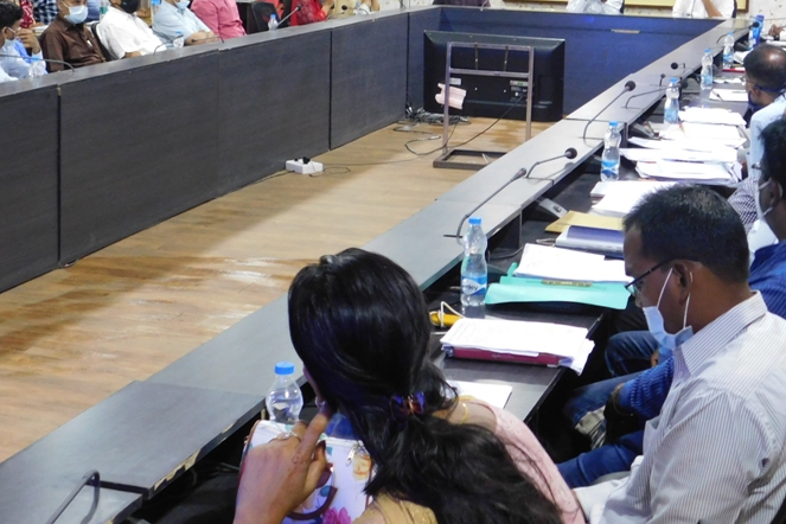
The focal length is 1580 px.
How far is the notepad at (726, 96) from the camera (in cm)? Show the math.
Opposite edges: (709, 94), (747, 96)
Real size ≈ 19.1 cm
Size in pixels = √((747 − 709)² + (96 − 94)²) = 38 px
Distance from the camera = focal length × real size / size in pixels = 1580 × 19.1 / 38 = 794.2 cm
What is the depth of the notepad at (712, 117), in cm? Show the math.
Opposite edges: (679, 114), (742, 118)
Real size ≈ 28.1 cm
Size in pixels = √((742 − 679)² + (118 − 114)²) = 63 px
Distance from the camera = focal length × real size / size in pixels = 1580 × 28.1 / 63 = 704.7 cm
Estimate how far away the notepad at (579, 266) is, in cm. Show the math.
Opposite edges: (517, 266), (630, 280)
Real size ≈ 29.0 cm
Size in pixels = √((630 − 517)² + (280 − 266)²) = 114 px
Distance from the camera = focal length × real size / size in pixels = 1580 × 29.0 / 114 = 401.9 cm
